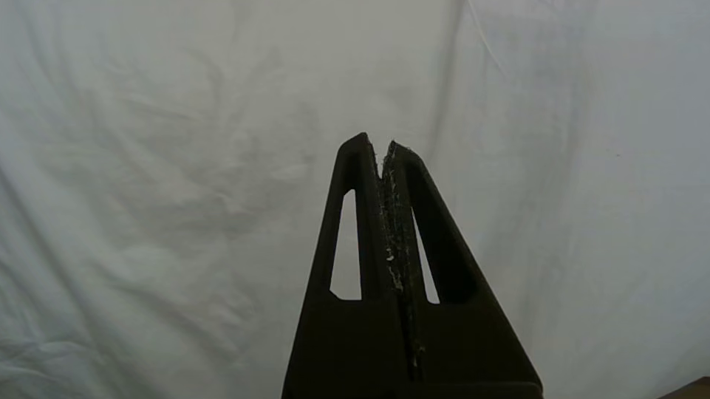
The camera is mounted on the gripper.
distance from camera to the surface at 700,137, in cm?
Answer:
26.4 centimeters.
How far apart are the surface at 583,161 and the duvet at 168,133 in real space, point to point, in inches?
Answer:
10.5 inches.
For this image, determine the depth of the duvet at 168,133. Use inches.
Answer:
12.8 inches.
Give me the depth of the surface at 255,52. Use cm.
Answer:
32.9 centimeters.
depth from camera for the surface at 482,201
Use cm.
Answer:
29.5 centimeters.
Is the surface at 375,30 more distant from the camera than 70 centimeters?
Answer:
No.
